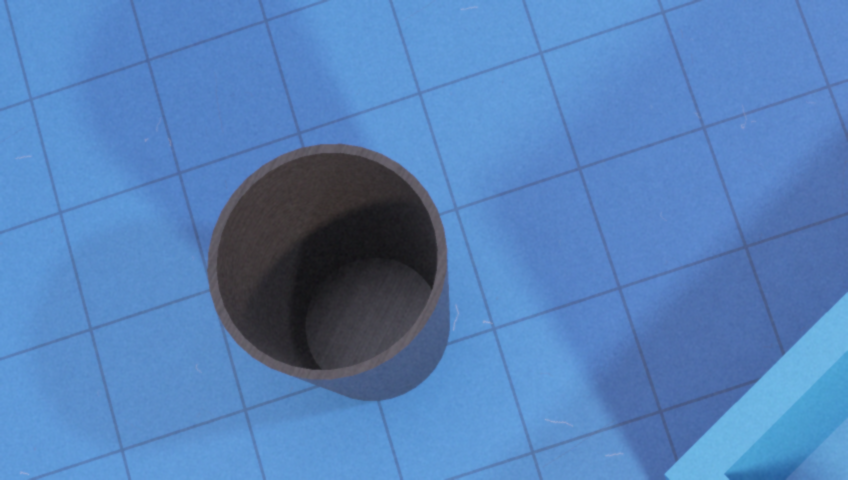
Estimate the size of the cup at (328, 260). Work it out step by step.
Actual span: about 7.7 cm
Edges: (328, 144), (328, 389)
Span in pixels = 389 - 144 = 245 px
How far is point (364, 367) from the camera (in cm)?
72.1
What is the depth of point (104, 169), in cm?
84.8
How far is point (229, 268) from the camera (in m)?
0.75
